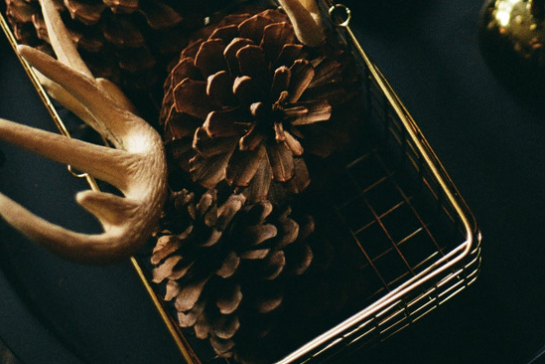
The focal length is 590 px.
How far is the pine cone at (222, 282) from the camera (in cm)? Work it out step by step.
Endpoints: (221, 187), (221, 357)
True span ≈ 10.6 cm
Apparent span = 357 − 187 = 170 px
Depth = focal length × true span ÷ apparent span = 590 × 10.6 ÷ 170 = 36.8 cm
